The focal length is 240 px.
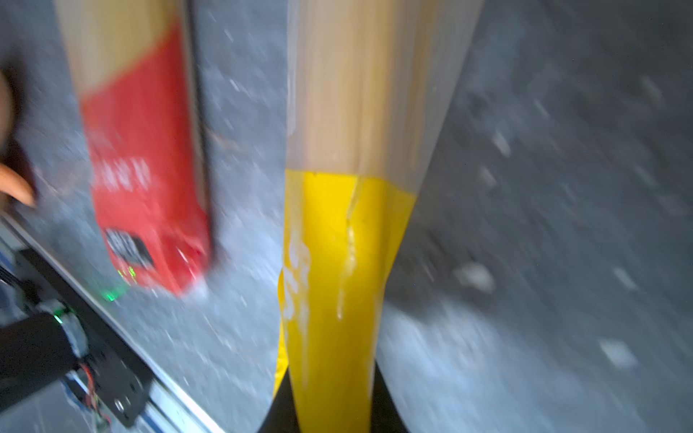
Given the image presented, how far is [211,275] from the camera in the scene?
16.1 centimetres

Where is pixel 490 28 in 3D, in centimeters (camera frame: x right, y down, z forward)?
(5.7, -6.3, 8.6)

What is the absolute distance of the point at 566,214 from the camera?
8.8cm

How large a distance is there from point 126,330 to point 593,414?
1.014 ft

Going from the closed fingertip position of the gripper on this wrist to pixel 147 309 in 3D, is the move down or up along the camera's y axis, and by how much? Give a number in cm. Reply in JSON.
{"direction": "down", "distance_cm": 2.0}

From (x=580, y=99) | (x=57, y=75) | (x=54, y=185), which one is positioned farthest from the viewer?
(x=54, y=185)

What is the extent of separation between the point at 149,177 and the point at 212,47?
7.2cm

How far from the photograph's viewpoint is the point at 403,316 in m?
0.118

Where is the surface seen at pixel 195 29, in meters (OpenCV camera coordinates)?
(-0.074, -0.095, 0.132)

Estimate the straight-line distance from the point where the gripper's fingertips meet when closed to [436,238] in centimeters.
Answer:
6.4

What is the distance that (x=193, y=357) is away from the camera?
0.185m

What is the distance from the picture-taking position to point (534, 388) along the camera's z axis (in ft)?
0.335

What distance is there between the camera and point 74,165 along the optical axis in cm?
19.8

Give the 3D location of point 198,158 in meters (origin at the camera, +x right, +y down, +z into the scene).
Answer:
(-0.076, -0.031, 0.138)

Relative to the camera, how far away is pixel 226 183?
0.469ft

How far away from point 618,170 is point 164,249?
19.3 centimetres

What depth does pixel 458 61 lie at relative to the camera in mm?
92

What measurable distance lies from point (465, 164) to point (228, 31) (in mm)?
130

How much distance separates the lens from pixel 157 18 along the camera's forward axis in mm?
112

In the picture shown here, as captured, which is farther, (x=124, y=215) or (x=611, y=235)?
(x=124, y=215)

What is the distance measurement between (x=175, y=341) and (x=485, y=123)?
0.240 meters

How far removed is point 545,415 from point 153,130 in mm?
215

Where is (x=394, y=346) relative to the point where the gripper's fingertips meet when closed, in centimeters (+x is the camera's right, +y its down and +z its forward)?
(3.3, 1.1, 2.8)

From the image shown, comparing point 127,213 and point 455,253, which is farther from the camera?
point 127,213

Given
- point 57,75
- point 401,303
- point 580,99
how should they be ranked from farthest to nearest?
point 57,75
point 401,303
point 580,99

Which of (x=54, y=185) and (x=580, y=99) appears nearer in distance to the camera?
(x=580, y=99)

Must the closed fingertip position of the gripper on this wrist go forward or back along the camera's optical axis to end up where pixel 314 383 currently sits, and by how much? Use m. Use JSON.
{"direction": "back", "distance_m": 0.036}
